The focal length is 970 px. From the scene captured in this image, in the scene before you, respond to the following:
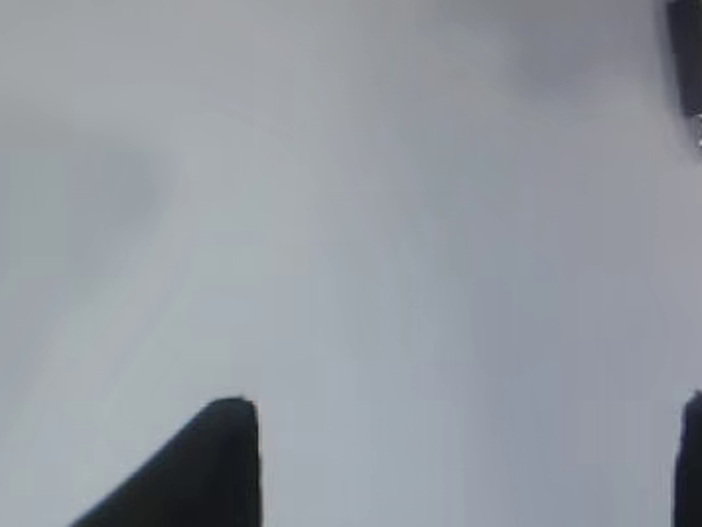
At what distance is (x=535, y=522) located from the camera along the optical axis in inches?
12.37

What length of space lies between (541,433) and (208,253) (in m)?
0.12

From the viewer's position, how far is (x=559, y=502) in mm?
314

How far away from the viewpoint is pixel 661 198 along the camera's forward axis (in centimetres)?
31.1

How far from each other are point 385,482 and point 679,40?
17.1cm

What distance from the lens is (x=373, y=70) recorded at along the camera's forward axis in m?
0.31

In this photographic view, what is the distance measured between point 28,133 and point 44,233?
0.03 meters

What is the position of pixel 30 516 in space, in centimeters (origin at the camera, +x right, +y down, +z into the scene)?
(-9.7, 7.7, 31.6)

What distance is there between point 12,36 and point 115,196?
0.06 metres

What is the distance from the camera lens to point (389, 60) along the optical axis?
1.020 feet

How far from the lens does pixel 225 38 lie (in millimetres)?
311

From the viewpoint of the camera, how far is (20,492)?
0.32m

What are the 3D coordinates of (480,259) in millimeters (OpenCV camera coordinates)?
(42, -1, 312)

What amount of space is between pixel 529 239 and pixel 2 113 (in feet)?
0.56

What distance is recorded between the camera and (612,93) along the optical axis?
0.31 metres

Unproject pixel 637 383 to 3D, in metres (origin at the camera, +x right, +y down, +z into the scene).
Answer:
(0.094, 0.040, 0.313)

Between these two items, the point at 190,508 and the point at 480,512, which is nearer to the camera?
the point at 190,508

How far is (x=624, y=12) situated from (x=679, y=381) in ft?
0.40

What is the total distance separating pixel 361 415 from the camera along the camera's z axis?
0.31 meters
